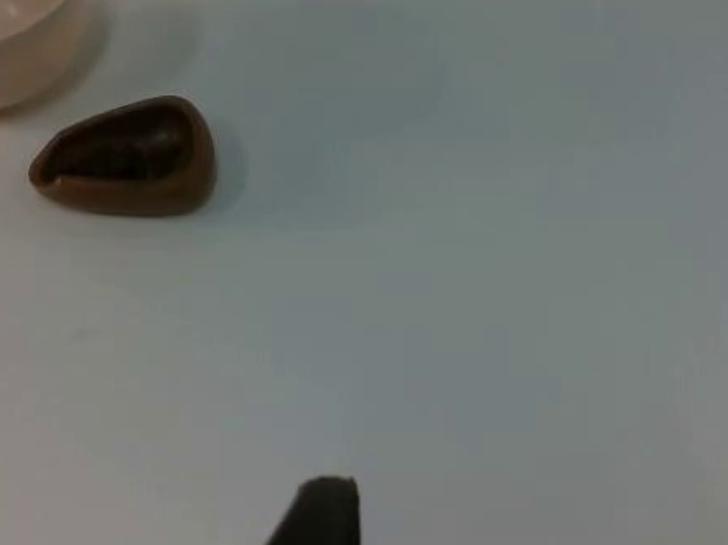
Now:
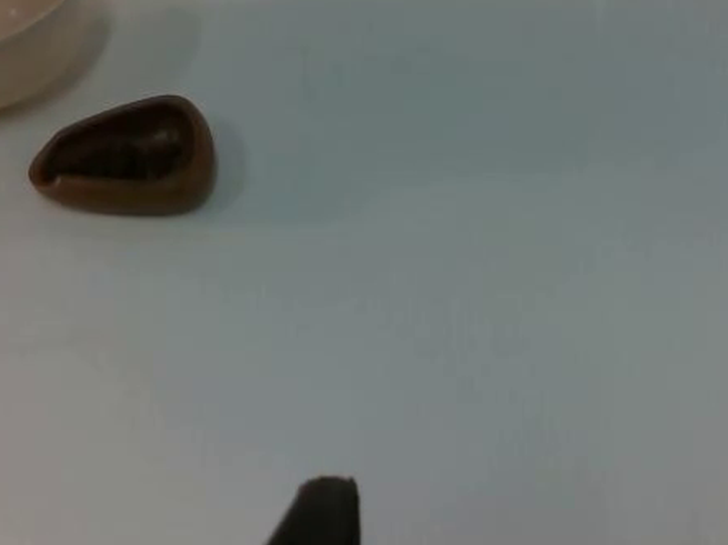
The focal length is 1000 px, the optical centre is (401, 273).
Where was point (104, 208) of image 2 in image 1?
[105, 208]
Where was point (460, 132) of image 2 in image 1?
[460, 132]
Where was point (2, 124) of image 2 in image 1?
[3, 124]
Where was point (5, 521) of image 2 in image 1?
[7, 521]
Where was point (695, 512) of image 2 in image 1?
[695, 512]
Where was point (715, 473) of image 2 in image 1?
[715, 472]
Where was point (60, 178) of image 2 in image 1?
[60, 179]
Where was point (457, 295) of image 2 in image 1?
[457, 295]
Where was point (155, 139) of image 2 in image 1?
[156, 139]
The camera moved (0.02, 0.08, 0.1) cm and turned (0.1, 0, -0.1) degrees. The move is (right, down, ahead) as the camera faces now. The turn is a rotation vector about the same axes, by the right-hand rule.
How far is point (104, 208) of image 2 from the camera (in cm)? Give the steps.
Match in image 1: (105, 208)
Lens distortion: small
Corrected for the turn = (105, 208) rotated by (-0.1, 0, 0.1) degrees = (105, 209)
Shift in x = 105 - 104 = 1 px, too small to triangulate
Depth: about 52.5 cm
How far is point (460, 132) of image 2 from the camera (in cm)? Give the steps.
Match in image 1: (460, 132)
Lens distortion: small
Corrected for the turn = (460, 132) rotated by (-0.1, 0, 0.1) degrees = (460, 134)
Shift in y = 134 - 132 = 2 px, too small to triangulate
Depth: about 57.1 cm
